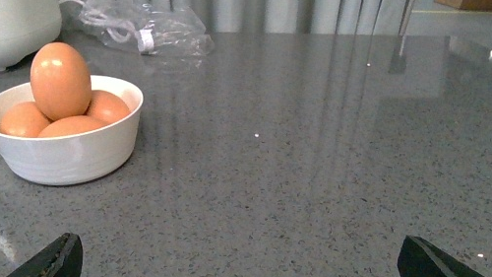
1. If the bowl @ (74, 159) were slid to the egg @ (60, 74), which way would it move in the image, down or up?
Up
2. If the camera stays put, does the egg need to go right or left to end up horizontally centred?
Right
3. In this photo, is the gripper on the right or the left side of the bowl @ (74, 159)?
Right
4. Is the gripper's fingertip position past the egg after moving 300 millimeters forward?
Yes
